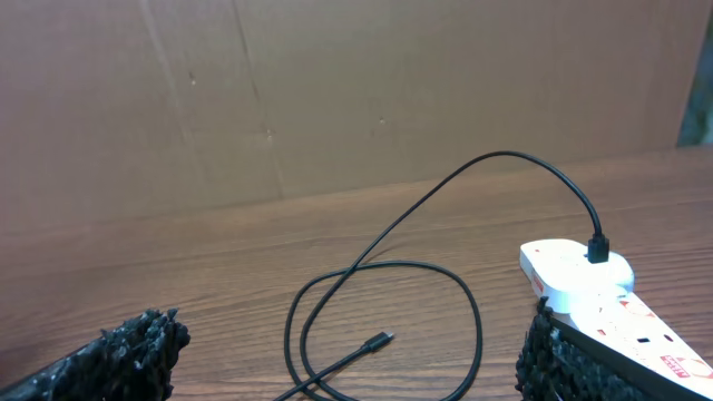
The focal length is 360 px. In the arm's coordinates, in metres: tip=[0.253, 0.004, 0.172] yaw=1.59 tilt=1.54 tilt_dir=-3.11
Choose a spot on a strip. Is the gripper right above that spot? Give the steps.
Strip: at (589, 292)
Where the gripper would land: below the picture
Offset right in the picture ~ 0.160 m
Offset up in the picture ~ 0.147 m
Picture right, in the arm's axes = (cos(yaw), sin(yaw)) = (cos(1.59), sin(1.59)) = (-0.019, 1.000)
Picture up, in the arm's axes = (-sin(yaw), cos(yaw)) = (-1.000, -0.019)
Move = offset right * picture right + offset up * picture up = 0.160 * (-0.019, 1.000) + 0.147 * (-1.000, -0.019) = (-0.150, 0.157) m
New position = tip + move = (0.253, 0.004) + (-0.150, 0.157) = (0.103, 0.161) m
Length of the move = sqrt((-0.150)**2 + 0.157**2) = 0.217 m
Lined up (within 0.02 m)? 0.217 >= 0.02, so no
